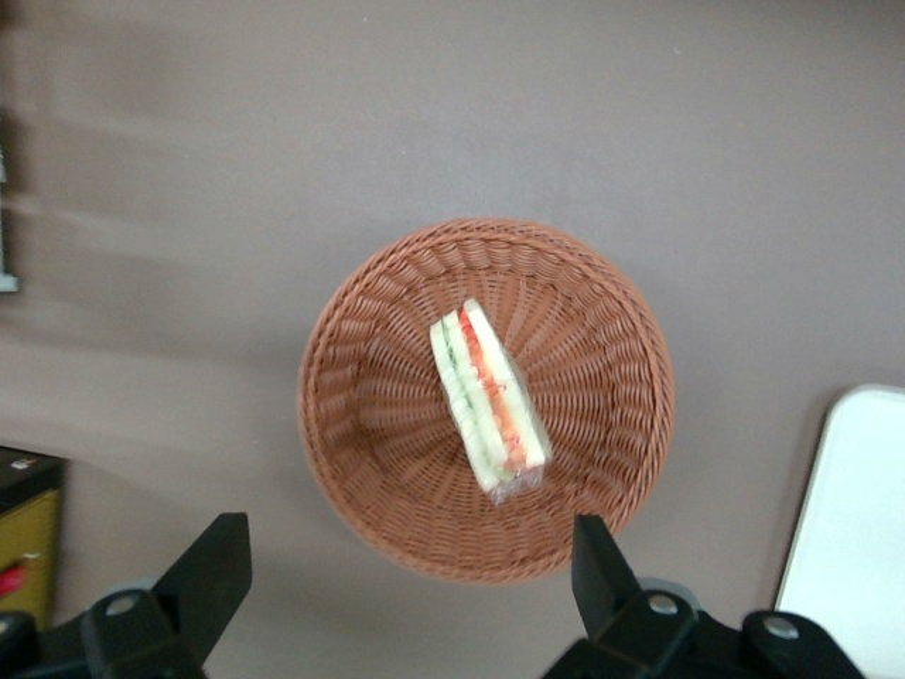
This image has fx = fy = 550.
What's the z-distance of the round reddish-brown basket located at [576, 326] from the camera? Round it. 46 centimeters.
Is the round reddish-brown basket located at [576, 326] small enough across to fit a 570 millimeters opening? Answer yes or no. Yes.
